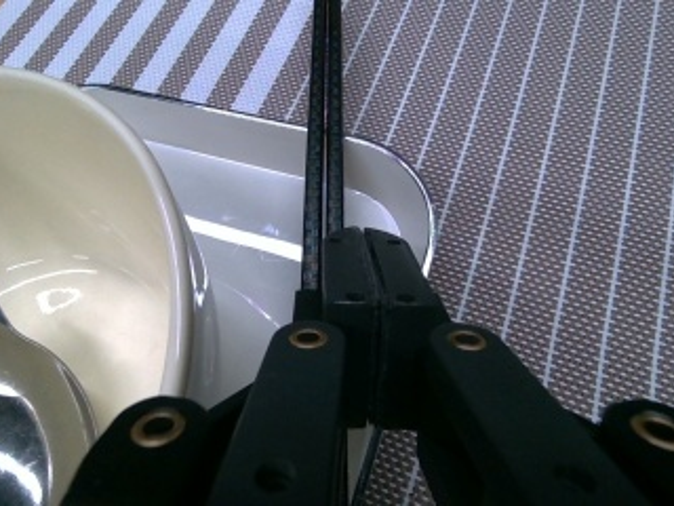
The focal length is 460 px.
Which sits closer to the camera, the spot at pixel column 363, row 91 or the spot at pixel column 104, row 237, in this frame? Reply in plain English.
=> Looks like the spot at pixel column 104, row 237.
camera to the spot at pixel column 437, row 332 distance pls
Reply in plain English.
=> I'd estimate 7.4 centimeters.
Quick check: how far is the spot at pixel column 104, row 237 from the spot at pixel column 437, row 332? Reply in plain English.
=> About 9.4 centimeters.
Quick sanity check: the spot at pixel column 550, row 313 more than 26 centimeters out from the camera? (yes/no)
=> no
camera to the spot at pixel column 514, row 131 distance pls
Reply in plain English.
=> Estimated at 15.6 centimeters.
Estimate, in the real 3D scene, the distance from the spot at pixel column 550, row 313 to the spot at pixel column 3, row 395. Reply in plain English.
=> Estimated: 14.0 centimeters.
